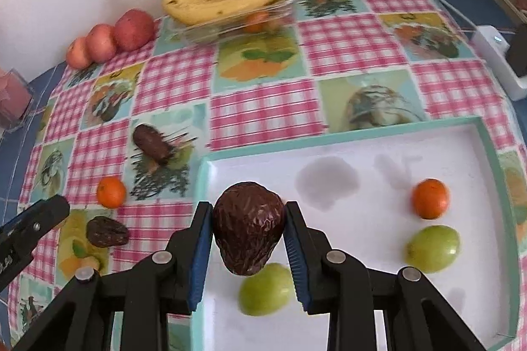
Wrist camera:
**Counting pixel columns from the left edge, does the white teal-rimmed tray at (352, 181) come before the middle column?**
no

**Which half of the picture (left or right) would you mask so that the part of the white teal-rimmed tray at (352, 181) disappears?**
right

